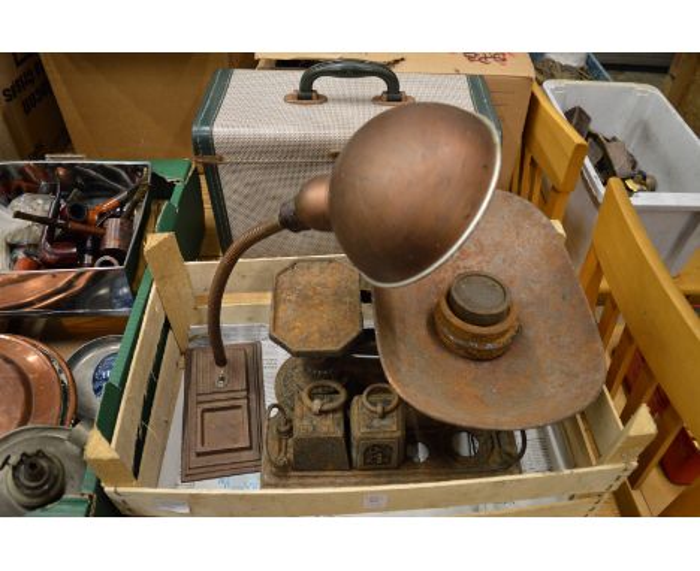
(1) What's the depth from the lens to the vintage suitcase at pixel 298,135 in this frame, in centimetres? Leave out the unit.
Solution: 95.8
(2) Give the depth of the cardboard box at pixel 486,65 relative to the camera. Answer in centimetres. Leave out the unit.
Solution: 111.9
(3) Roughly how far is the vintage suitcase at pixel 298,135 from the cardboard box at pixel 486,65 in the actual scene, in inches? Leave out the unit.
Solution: 13.6
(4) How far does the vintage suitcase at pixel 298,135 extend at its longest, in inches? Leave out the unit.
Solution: 15.3
